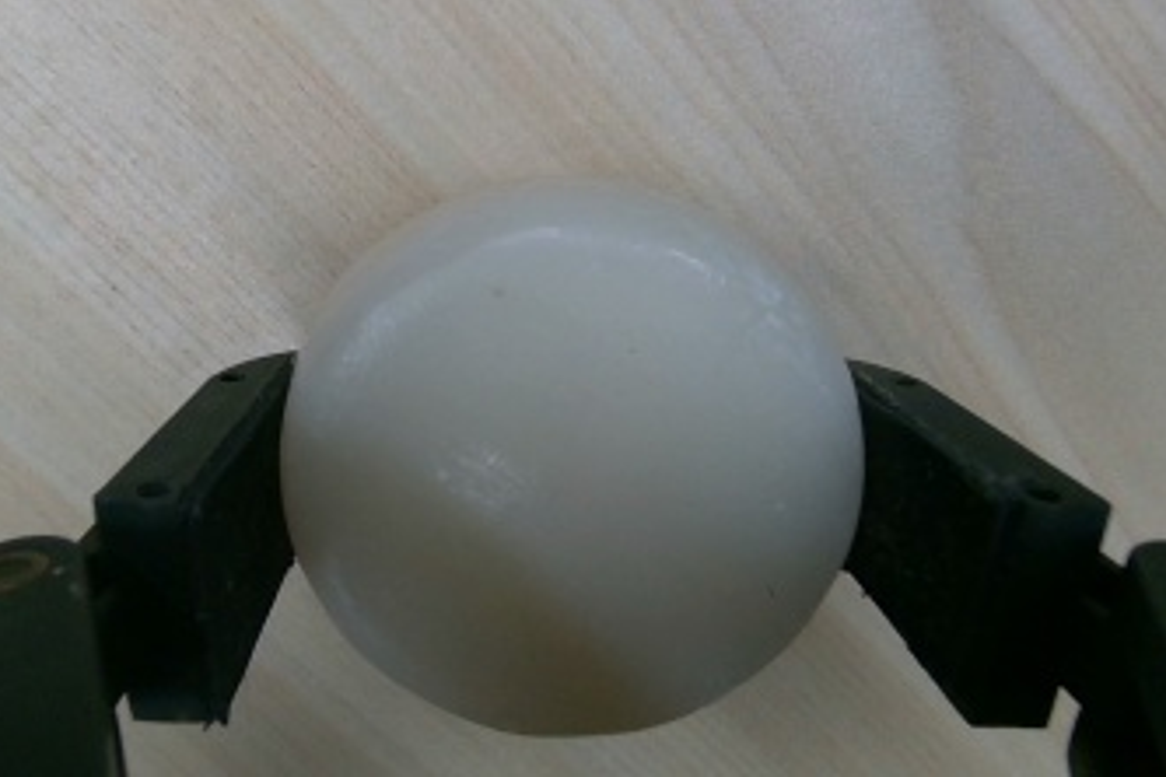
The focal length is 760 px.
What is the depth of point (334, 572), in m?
0.083
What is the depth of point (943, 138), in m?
0.111
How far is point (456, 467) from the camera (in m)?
0.077
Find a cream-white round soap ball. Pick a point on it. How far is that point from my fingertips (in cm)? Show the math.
Where the fingertips would meet: at (552, 400), depth ≈ 11.2 cm
Cream-white round soap ball: at (572, 463), depth ≈ 7.6 cm
Forward = object depth - fingertip depth = 7.6 - 11.2 = -3.6 cm
Right of the fingertips ≈ -0.1 cm
Down from the fingertips ≈ 0.4 cm
Total distance = √(forward² + right² + down²) = √((-3.6)² + (-0.1)² + 0.4²) = 3.6 cm
